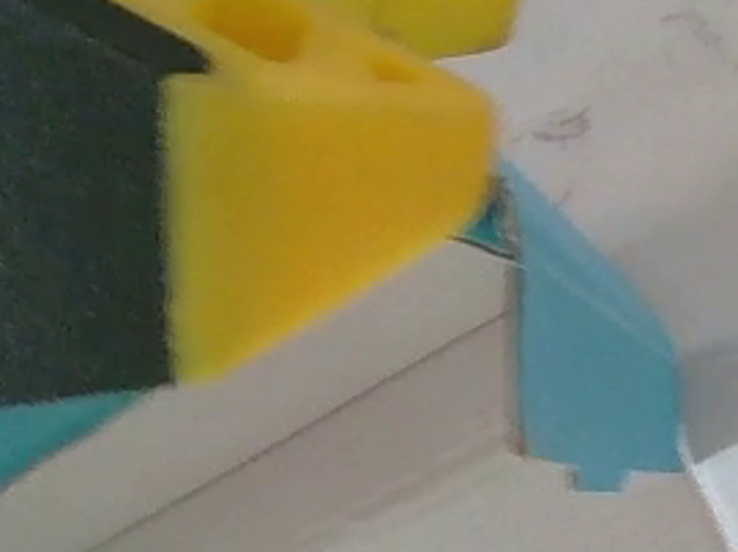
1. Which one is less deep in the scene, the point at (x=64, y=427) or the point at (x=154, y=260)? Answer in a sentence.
The point at (x=154, y=260) is nearer.
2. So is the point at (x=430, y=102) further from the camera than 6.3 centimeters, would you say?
yes
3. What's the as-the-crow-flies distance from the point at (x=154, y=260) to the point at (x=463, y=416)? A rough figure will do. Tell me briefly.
Estimated: 16 centimeters.
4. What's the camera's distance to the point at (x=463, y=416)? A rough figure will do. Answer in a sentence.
The point at (x=463, y=416) sits about 25 centimeters away.
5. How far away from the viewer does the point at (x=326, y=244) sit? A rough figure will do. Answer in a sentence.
The point at (x=326, y=244) sits about 11 centimeters away.
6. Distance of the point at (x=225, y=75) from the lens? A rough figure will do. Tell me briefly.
Somewhere near 9 centimeters.
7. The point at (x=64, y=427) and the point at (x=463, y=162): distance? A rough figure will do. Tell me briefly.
Best guess: 6 centimeters.
